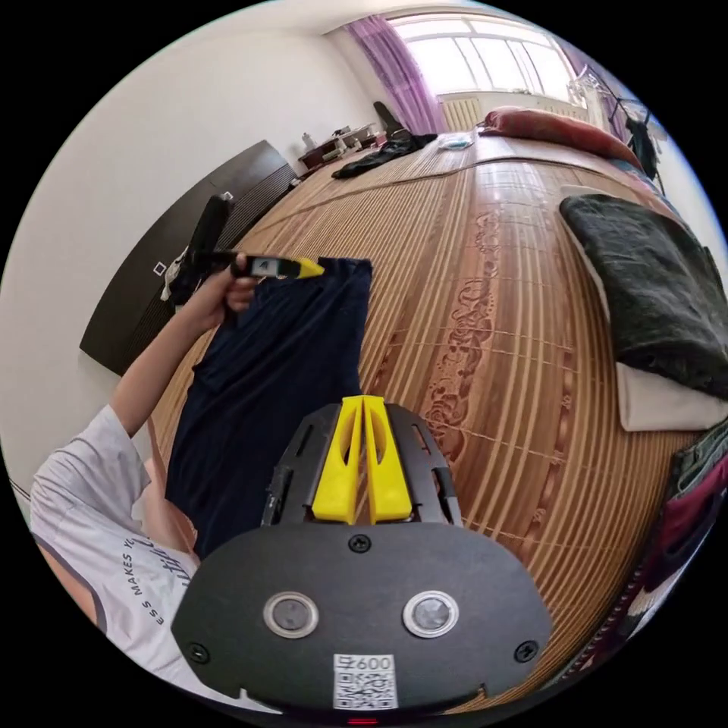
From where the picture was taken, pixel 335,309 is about 378 millimetres away.
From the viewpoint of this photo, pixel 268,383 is 381 millimetres away.
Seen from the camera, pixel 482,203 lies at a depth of 319 millimetres.
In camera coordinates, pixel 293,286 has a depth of 495 millimetres.
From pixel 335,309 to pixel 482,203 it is 383 millimetres.
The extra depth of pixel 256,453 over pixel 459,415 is 115 millimetres.
